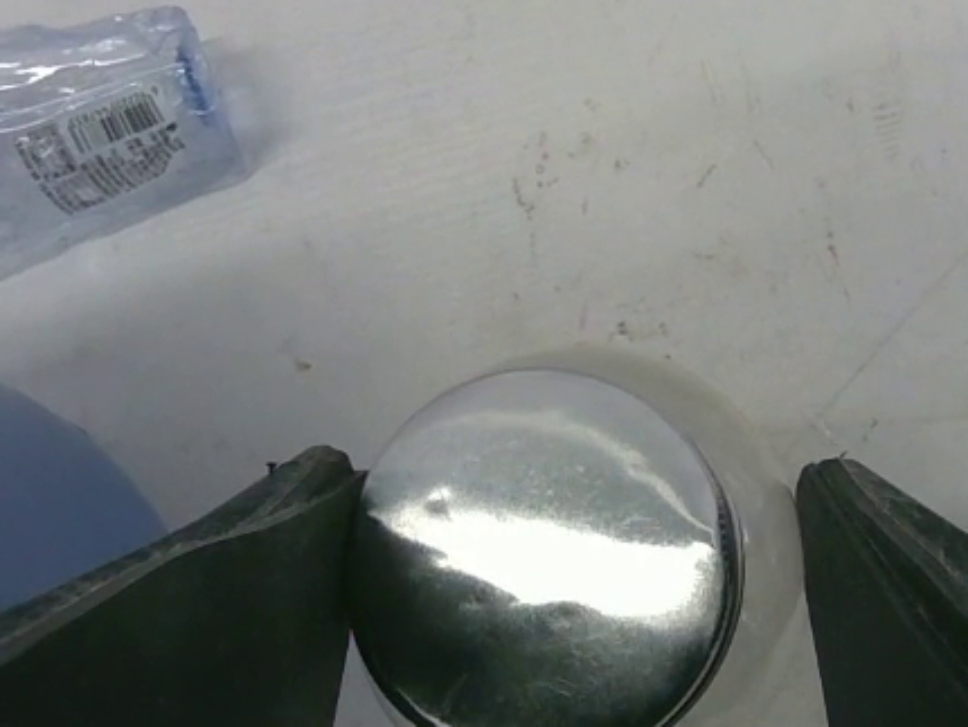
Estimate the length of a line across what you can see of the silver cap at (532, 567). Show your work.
Actual size: about 5.1 cm
Endpoints: (351, 558), (740, 579)
Size in the image = sqrt((740 - 351)^2 + (579 - 558)^2) = 390 px
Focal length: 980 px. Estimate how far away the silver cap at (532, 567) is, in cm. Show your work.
Distance from the camera = focal length * actual size / size in the image = 980 * 5.1 / 390 = 12.8 cm
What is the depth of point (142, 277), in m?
0.295
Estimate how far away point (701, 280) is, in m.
0.270
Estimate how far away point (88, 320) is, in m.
0.294
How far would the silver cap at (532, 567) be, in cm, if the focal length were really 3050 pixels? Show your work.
Distance from the camera = focal length * actual size / size in the image = 3050 * 5.1 / 390 = 39.9 cm
